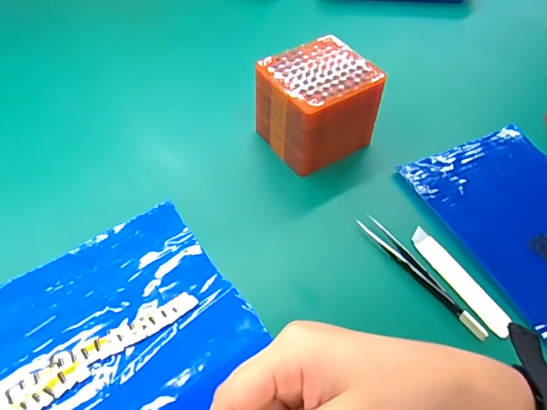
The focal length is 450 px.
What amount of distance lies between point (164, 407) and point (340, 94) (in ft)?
0.903

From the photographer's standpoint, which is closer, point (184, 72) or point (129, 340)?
point (129, 340)

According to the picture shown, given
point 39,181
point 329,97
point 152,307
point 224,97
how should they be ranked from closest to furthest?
point 152,307
point 329,97
point 39,181
point 224,97

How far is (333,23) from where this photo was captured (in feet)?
2.023

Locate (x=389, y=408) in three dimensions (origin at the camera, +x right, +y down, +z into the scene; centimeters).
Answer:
(4.8, 8.5, 18.6)

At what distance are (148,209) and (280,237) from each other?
12.1 cm

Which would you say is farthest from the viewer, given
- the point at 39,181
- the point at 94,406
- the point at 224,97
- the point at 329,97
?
the point at 224,97

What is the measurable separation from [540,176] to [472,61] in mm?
182

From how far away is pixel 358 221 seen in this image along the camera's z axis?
385 mm

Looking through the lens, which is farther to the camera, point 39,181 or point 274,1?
point 274,1

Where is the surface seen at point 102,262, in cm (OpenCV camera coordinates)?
(-13.9, 4.7, 36.4)

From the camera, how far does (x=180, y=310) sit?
0.333 m

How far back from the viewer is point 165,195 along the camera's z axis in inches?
15.99

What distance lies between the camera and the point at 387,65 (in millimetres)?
556

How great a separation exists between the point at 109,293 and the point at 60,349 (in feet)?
0.166

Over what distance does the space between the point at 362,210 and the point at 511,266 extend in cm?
12.5

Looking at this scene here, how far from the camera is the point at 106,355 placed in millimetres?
316

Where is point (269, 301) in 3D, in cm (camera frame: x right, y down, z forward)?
(-0.3, 7.3, 33.9)

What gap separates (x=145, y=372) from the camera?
1.022 feet

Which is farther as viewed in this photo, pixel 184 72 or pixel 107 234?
pixel 184 72

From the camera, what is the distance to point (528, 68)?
49.1 centimetres

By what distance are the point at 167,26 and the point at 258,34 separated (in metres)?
0.119

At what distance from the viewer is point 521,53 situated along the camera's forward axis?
0.511m
